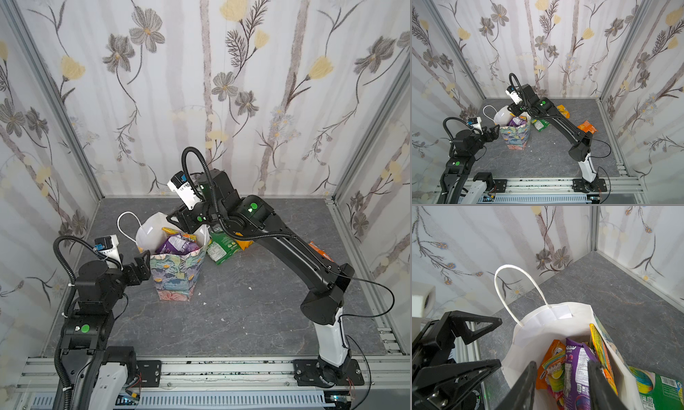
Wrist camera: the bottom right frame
- Looking down the gripper's axis, how far ahead of the tips is the purple snack packet at 577,366?
[A] 40.9 cm
[B] 10.2 cm
[C] 25.7 cm
[D] 16.2 cm
- B
- how much sideways and how much vertical for the gripper to target the green packet at 659,388
[A] left 25.4 cm and up 24.5 cm
[B] right 25.4 cm and down 24.5 cm
[C] right 25.4 cm and up 24.5 cm
[D] left 25.4 cm and down 24.5 cm
- B
- How much approach distance remains between the fingertips and the green packet at 659,388?
[A] 11.5 cm
[B] 23.9 cm
[C] 103.7 cm
[D] 49.8 cm
- A
- how much to nudge the hand left or right for the purple snack packet at 577,366
[A] left 3.7 cm
[B] right 3.7 cm
- B
